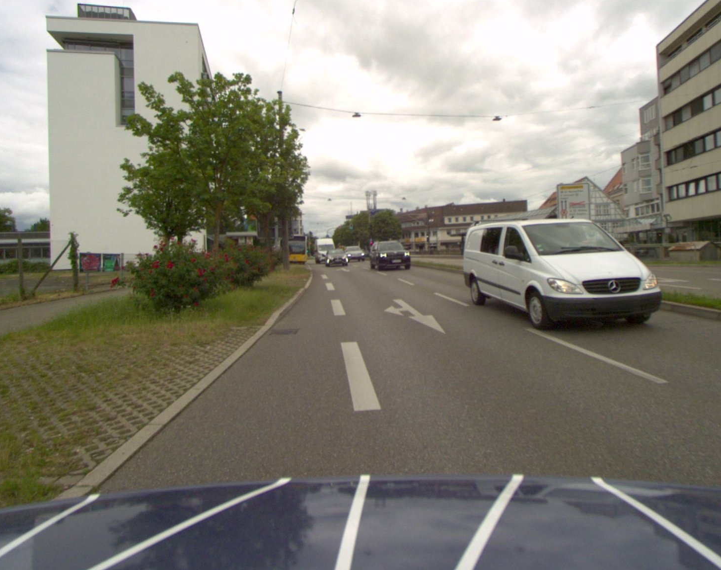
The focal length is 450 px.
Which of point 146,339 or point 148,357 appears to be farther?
point 146,339

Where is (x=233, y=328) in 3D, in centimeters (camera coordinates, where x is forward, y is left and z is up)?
(915, 255, -84)

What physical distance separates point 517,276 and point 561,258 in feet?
2.90

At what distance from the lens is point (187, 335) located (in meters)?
8.19

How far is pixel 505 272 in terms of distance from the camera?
867cm

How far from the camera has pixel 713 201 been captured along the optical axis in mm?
40438

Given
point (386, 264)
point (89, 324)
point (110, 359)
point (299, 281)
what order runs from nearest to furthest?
point (110, 359)
point (89, 324)
point (299, 281)
point (386, 264)

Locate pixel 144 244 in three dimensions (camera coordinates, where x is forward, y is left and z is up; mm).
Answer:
(43313, 20696, 3985)

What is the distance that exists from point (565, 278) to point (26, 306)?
45.6ft

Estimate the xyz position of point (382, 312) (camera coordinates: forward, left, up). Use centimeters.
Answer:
(1113, -53, -66)

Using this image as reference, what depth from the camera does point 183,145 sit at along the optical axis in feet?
35.9

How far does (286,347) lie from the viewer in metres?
7.76

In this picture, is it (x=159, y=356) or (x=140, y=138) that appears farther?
(x=140, y=138)

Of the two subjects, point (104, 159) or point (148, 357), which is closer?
point (148, 357)

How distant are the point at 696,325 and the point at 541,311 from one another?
2.74 m

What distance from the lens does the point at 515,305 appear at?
8.34 meters

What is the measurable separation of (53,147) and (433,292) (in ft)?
141

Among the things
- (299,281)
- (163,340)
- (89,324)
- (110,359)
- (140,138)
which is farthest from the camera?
(299,281)

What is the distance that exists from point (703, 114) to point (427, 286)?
4140 centimetres

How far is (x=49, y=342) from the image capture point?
830cm

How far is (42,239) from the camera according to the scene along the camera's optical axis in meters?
55.4

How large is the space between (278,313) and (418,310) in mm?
3385

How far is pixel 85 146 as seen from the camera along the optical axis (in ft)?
140
